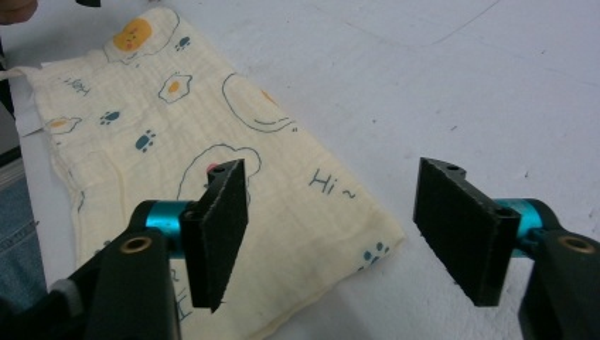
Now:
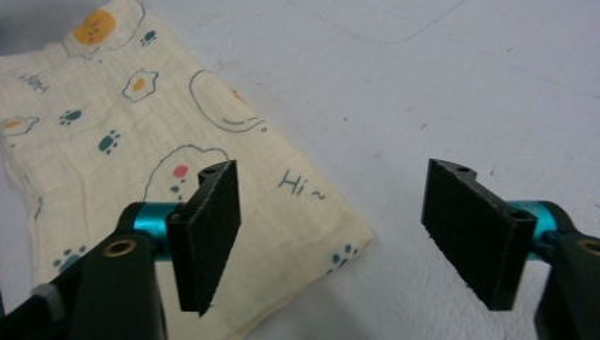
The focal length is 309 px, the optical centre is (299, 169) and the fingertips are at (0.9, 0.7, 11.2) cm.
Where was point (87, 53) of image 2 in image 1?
[125, 58]
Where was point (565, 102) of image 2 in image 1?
out of view
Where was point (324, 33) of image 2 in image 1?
[352, 38]
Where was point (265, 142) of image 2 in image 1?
[295, 142]
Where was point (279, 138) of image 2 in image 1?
[309, 138]
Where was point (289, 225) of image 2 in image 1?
[320, 223]
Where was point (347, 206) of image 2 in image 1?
[377, 205]
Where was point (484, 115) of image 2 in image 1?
[517, 118]
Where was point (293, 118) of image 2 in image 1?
[323, 119]
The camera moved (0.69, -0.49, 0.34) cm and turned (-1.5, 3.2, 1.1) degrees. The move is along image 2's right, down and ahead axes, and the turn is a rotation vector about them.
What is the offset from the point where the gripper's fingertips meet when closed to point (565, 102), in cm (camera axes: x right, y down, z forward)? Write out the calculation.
Match in image 1: out of view, so can't triangulate
Depth by eye: about 16.8 cm
Right of the camera = (x - centre x) * depth / focal length = (565 - 299) * 16.8 / 309 = 14.5 cm
Down from the camera = (y - centre y) * depth / focal length = (102 - 169) * 16.8 / 309 = -3.6 cm
From the fingertips = (right, down, depth) - fingertips = (14.5, -3.6, 16.8) - (0.9, 0.7, 11.2) = (13.6, -4.3, 5.6) cm
Between the fingers? no
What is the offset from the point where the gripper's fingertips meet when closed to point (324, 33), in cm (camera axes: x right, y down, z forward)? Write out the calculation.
Match in image 1: (352, 38)
Lens distortion: small
Without the rotation = (352, 38) rotated by (1.5, -3.2, -1.1) degrees = (332, 29)
Shift in x = 332 - 324 = 8 px, too small to triangulate
Depth by eye: about 23.4 cm
Right of the camera = (x - centre x) * depth / focal length = (324 - 299) * 23.4 / 309 = 1.9 cm
Down from the camera = (y - centre y) * depth / focal length = (33 - 169) * 23.4 / 309 = -10.3 cm
From the fingertips = (right, down, depth) - fingertips = (1.9, -10.3, 23.4) - (0.9, 0.7, 11.2) = (1.0, -11.0, 12.2) cm
Between the fingers? no
